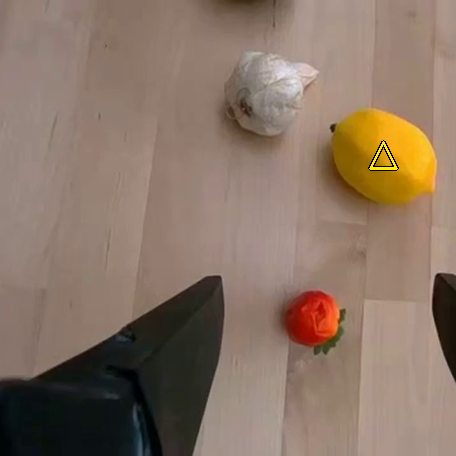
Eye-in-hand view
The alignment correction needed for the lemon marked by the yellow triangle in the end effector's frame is 5 cm right and 1 cm up.
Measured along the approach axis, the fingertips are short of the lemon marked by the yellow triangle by 14 cm.
